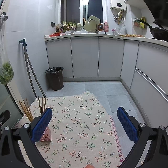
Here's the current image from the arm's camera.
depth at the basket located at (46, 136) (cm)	28.7
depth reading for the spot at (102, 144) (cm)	30.3
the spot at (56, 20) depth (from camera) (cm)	131.3
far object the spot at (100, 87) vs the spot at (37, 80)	spot at (100, 87)
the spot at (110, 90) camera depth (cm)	116.0
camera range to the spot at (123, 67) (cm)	116.9
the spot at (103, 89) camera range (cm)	118.9
